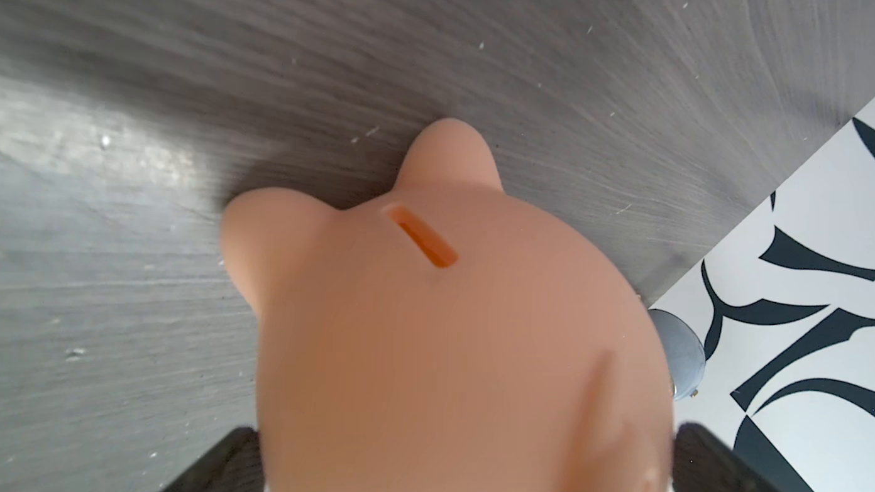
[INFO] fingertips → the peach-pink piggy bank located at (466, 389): 2.9 centimetres.
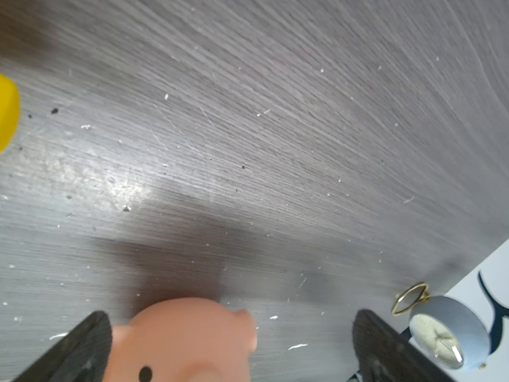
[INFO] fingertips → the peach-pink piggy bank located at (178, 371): 8.3 centimetres.
